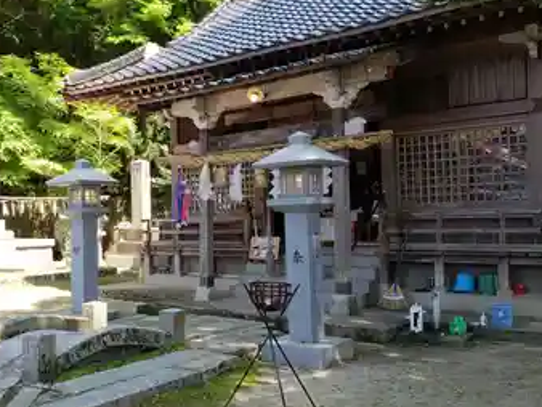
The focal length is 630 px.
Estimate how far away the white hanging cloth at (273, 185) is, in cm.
783.8
